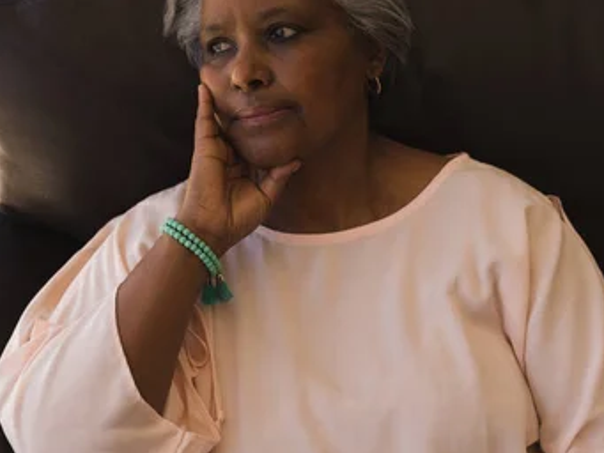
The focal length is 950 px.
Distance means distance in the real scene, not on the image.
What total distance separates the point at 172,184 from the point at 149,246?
15 cm

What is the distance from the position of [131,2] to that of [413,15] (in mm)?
356

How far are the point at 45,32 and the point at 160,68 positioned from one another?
146mm

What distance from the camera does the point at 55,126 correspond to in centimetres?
119

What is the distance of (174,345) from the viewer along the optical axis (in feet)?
3.38

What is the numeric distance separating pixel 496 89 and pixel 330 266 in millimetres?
313

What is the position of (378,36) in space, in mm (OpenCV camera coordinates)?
(89, -223, 1114)

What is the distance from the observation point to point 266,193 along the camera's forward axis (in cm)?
111

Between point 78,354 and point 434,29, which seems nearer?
point 78,354

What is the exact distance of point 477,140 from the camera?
48.7 inches

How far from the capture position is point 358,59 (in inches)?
44.2

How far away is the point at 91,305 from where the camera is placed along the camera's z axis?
1110 mm

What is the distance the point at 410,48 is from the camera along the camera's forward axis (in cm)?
120

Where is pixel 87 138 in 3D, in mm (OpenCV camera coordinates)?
(-272, -111, 1204)

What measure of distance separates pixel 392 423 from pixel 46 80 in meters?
0.59

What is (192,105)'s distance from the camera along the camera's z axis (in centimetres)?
120

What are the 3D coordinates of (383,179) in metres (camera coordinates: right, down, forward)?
(0.10, -0.06, 1.18)

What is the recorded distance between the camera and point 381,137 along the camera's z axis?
124cm

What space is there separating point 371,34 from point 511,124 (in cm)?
24

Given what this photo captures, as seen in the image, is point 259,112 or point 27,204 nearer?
point 259,112

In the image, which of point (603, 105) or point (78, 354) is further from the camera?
point (603, 105)
